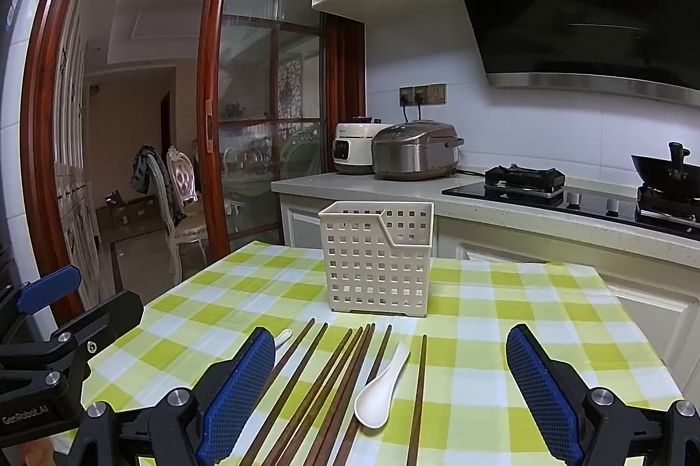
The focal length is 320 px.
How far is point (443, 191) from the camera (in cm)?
84.5
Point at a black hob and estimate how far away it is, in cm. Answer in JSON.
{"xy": [658, 214], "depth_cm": 60.9}
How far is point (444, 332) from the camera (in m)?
0.41
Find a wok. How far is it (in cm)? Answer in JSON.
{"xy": [661, 179], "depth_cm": 58.7}
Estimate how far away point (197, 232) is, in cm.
205.9
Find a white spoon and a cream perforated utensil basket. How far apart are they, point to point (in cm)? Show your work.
White spoon: at (373, 401), depth ≈ 27.5 cm
Cream perforated utensil basket: at (376, 245), depth ≈ 41.6 cm
Gap across the image ≈ 14.5 cm
Depth gap = 41.6 - 27.5 = 14.1 cm
Straight-line distance = sqrt(gap across the image^2 + depth gap^2) = sqrt(14.5^2 + 14.1^2) = 20.2 cm
